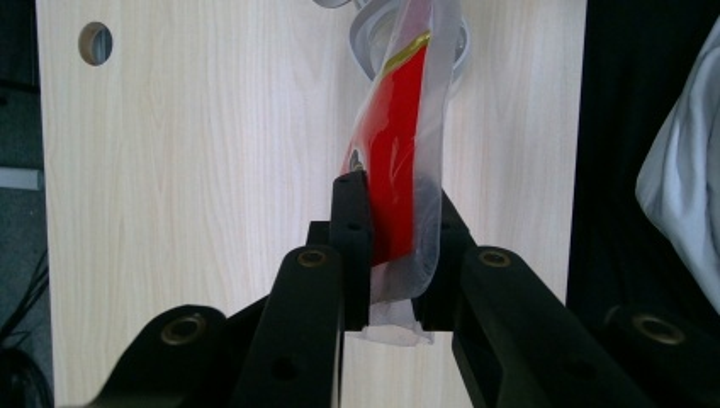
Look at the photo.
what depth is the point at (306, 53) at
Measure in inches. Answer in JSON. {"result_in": 14.4}
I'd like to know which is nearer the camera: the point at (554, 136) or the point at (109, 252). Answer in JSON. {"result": "point at (554, 136)"}
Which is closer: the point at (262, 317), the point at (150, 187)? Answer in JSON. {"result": "point at (262, 317)"}
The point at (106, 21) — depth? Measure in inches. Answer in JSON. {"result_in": 16.4}
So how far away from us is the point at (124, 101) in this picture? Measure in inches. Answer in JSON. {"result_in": 16.5}
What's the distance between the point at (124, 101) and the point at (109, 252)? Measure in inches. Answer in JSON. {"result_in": 7.1}
